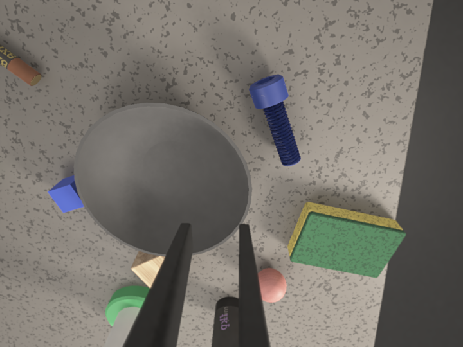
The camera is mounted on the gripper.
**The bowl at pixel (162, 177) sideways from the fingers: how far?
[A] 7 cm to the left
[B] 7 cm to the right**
A

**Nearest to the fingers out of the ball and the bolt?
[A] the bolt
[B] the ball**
A

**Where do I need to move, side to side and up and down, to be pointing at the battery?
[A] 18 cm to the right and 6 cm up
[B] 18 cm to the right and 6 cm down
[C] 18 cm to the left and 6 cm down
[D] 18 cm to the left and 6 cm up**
D

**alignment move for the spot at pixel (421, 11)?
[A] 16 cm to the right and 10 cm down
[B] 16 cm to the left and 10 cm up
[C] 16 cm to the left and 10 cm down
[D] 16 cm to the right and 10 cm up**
D

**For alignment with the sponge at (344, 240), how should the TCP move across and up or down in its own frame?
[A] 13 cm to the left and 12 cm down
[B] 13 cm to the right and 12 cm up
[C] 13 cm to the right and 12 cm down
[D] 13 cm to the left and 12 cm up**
C

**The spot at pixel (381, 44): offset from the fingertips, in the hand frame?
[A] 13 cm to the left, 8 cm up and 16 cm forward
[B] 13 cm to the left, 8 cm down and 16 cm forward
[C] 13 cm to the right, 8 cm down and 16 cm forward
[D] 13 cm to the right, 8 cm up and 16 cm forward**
D

